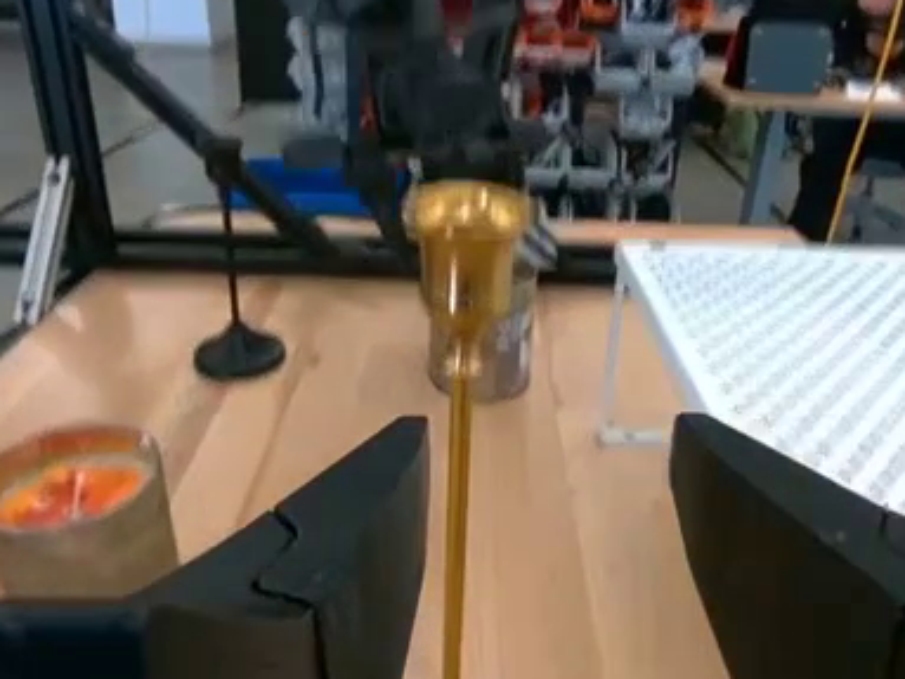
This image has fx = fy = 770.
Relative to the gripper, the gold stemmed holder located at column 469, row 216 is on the left.
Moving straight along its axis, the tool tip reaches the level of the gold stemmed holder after 8.6 cm.
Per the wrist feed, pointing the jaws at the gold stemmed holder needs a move up.
